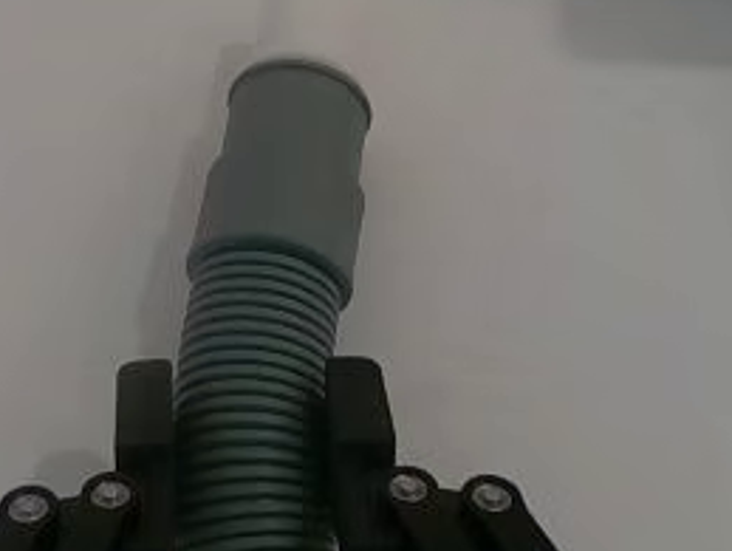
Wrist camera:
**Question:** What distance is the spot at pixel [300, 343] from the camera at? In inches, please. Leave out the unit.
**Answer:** 6.4

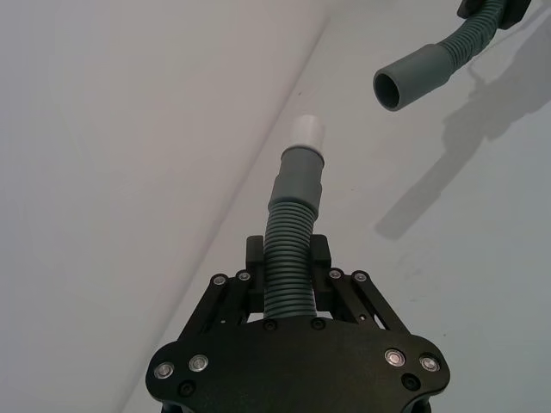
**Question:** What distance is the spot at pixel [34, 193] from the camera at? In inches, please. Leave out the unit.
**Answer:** 14.6

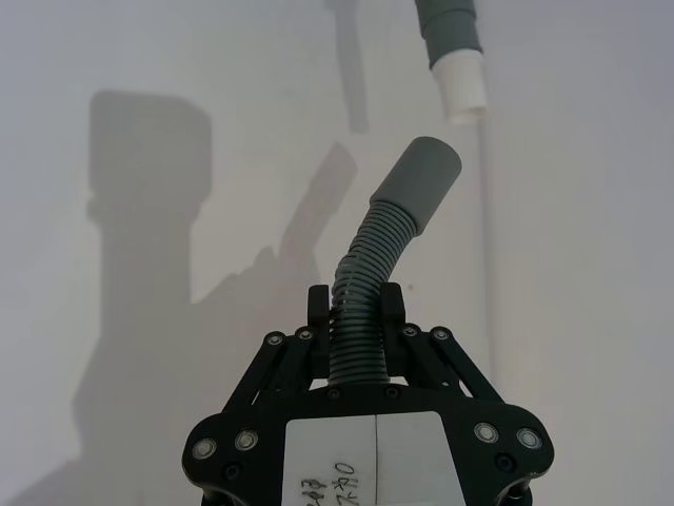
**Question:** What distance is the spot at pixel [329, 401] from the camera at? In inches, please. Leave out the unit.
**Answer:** 4.5

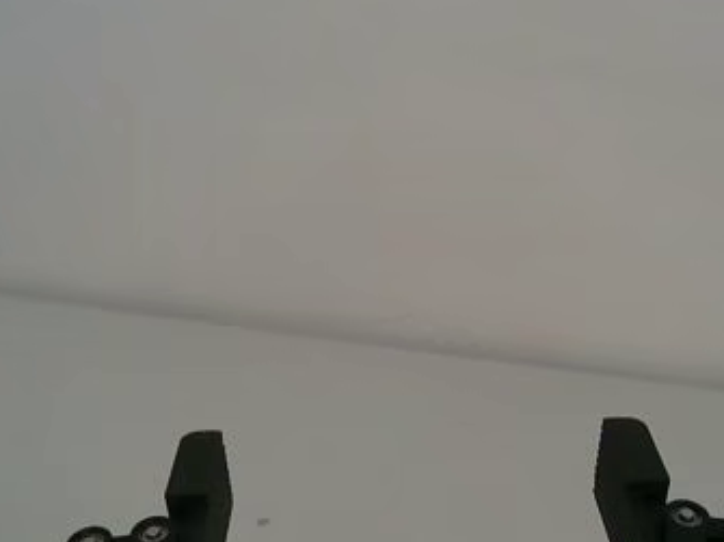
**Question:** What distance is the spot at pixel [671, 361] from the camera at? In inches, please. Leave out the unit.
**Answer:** 17.9

